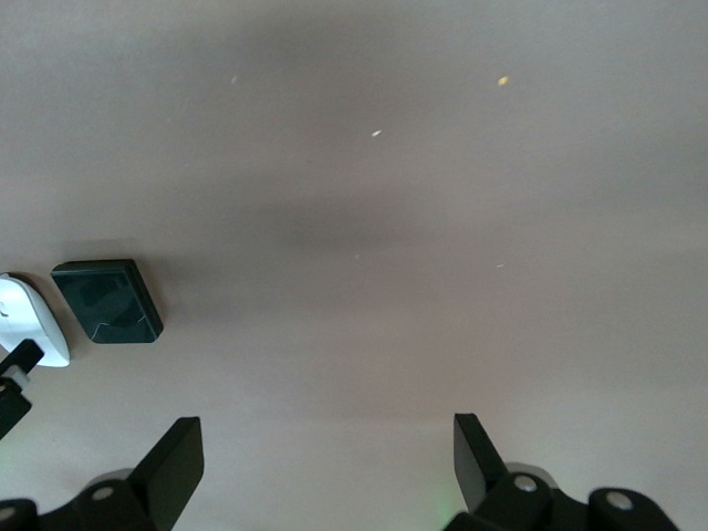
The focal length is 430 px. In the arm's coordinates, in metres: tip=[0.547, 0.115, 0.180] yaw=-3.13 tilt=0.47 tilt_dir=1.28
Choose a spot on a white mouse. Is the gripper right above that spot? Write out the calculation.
White mouse: pixel (25, 315)
Going straight down, the gripper lands at: (375, 216)
Offset right in the image ~ -0.324 m
Offset up in the image ~ -0.110 m
Image right, in the arm's axes = (cos(yaw), sin(yaw)) = (cos(-3.13), sin(-3.13)) = (-1.000, -0.012)
Image up, in the arm's axes = (-sin(yaw), cos(yaw)) = (0.012, -1.000)
Move = offset right * image right + offset up * image up = -0.324 * (-1.000, -0.012) + (-0.110) * (0.012, -1.000) = (0.323, 0.114) m
Goal = tip + move = (0.547, 0.115) + (0.323, 0.114) = (0.870, 0.229) m
Distance to move = sqrt(0.323**2 + 0.114**2) = 0.343 m
Lined up (within 0.02 m)? 0.343 >= 0.02, so no
